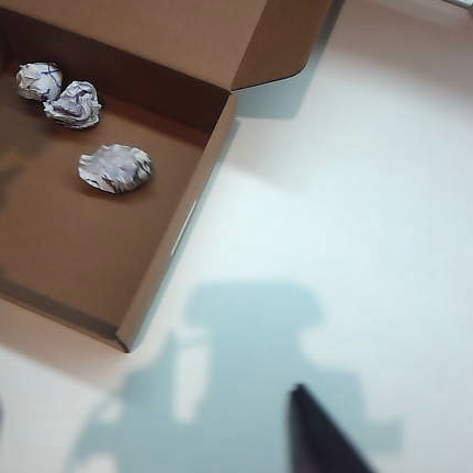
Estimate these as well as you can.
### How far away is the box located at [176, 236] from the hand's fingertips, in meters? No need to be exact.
0.22m

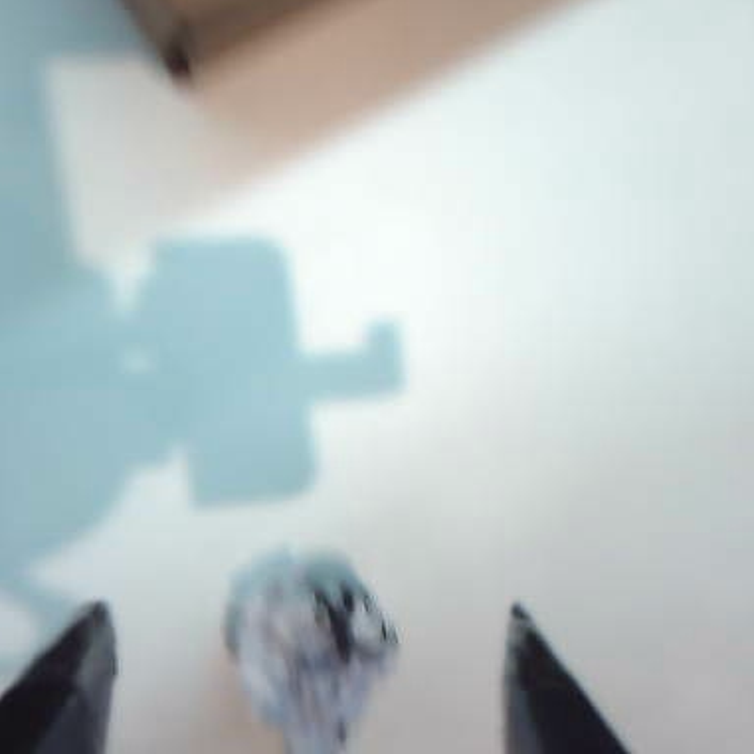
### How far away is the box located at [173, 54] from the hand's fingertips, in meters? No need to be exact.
0.15m

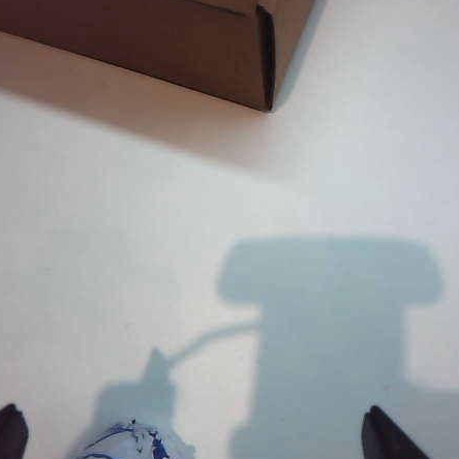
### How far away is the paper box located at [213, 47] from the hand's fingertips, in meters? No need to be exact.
0.13m

